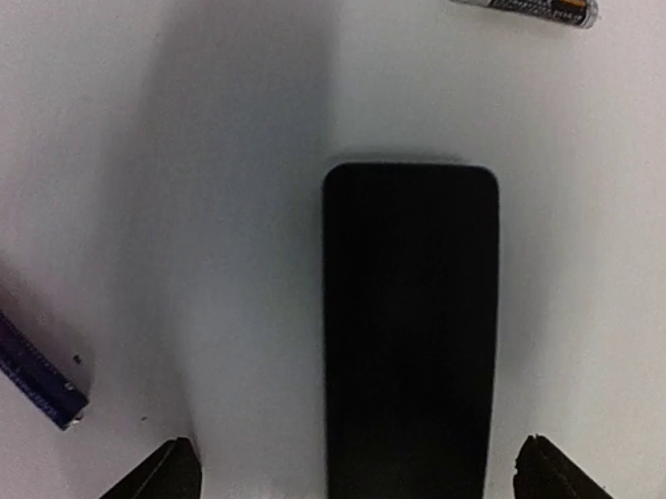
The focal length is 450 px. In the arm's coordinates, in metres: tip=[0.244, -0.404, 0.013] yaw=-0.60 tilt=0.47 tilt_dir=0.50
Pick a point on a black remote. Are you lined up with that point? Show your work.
Black remote: pixel (408, 363)
Where the gripper would land: (354, 470)
Error right in the image: about 0.011 m
Error up in the image: about 0.027 m
Image right, in the arm's axes = (cos(yaw), sin(yaw)) = (cos(-0.60), sin(-0.60)) = (0.825, -0.565)
Image up, in the arm's axes = (-sin(yaw), cos(yaw)) = (0.565, 0.825)
Move = error right * image right + error up * image up = 0.011 * (0.825, -0.565) + 0.027 * (0.565, 0.825) = (0.024, 0.016) m
New position = tip + move = (0.244, -0.404) + (0.024, 0.016) = (0.268, -0.388) m
Length of the move = sqrt(0.024^2 + 0.016^2) = 0.029 m
Lined up (within 0.02 m)? 0.029 >= 0.02, so no
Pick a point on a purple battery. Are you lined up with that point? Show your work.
Purple battery: pixel (16, 353)
Where the gripper would land: (354, 470)
Error right in the image: about -0.079 m
Error up in the image: about 0.026 m
Image right, in the arm's axes = (cos(yaw), sin(yaw)) = (cos(-0.60), sin(-0.60)) = (0.825, -0.565)
Image up, in the arm's axes = (-sin(yaw), cos(yaw)) = (0.565, 0.825)
Move = error right * image right + error up * image up = -0.079 * (0.825, -0.565) + 0.026 * (0.565, 0.825) = (-0.050, 0.066) m
New position = tip + move = (0.244, -0.404) + (-0.050, 0.066) = (0.194, -0.338) m
Length of the move = sqrt((-0.050)^2 + 0.066^2) = 0.083 m
Lined up (within 0.02 m)? 0.083 >= 0.02, so no
